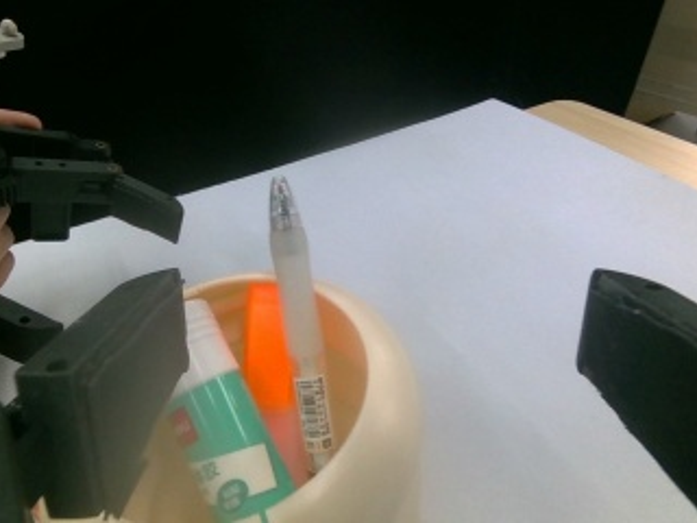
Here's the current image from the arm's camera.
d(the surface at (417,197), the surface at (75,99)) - 535mm.
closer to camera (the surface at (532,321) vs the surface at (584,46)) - The surface at (532,321).
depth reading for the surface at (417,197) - 371mm.
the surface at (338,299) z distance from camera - 147mm.
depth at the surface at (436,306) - 278mm.
